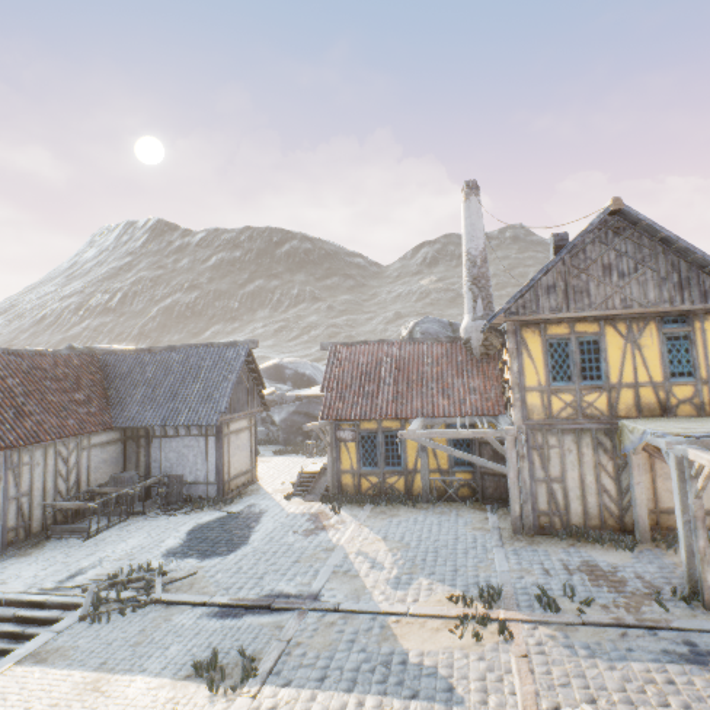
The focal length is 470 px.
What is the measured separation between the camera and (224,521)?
1597 centimetres

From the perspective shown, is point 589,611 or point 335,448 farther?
point 335,448

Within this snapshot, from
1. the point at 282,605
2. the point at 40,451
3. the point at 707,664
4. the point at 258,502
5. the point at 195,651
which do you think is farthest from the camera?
the point at 258,502

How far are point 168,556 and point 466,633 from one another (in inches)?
329

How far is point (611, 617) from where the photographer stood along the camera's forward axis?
8.90 m

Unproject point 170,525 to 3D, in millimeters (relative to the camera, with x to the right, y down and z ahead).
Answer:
(-5913, 5451, 15863)

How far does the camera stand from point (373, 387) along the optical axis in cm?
1796

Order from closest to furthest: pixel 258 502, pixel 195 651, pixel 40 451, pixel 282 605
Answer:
pixel 195 651 < pixel 282 605 < pixel 40 451 < pixel 258 502

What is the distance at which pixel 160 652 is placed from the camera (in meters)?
8.98

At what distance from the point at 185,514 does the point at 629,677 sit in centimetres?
1381

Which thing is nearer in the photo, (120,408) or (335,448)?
(335,448)

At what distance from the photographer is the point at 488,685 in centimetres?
746

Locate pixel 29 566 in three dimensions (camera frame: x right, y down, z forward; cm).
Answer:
(-857, 553, 1322)

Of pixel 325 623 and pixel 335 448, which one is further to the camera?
pixel 335 448

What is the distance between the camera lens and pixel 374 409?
17.2 m

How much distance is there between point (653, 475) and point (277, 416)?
22593 millimetres

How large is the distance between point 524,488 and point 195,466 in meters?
12.1

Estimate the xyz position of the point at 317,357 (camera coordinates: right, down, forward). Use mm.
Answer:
(-5293, 133, 68246)

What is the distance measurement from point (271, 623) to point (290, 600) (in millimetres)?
732

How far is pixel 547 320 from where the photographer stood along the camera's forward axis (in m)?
13.0

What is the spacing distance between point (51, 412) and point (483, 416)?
1478 centimetres

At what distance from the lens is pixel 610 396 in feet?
41.6

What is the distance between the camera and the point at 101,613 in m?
10.2
